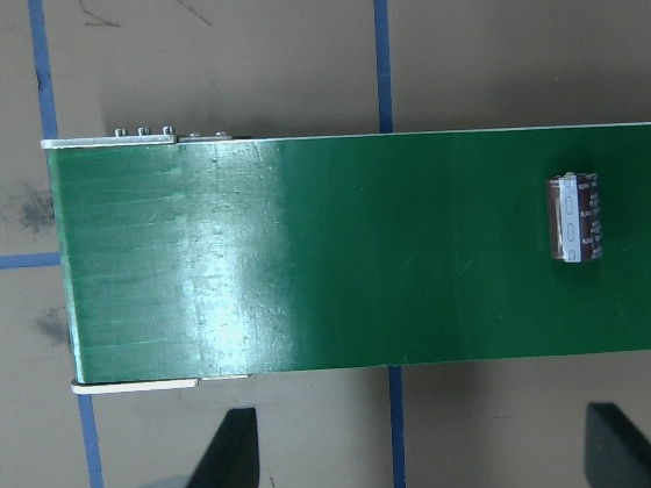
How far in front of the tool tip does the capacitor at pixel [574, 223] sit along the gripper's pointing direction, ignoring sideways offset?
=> 178 mm or so.
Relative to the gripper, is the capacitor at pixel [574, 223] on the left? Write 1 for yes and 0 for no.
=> 0
